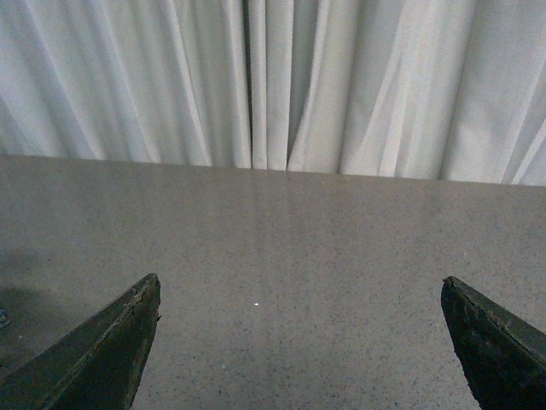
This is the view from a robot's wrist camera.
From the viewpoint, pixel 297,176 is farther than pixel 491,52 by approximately 17.6 centimeters.
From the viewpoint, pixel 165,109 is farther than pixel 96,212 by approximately 10.5 centimeters.
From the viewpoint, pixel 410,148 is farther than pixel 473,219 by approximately 8.9 centimeters.
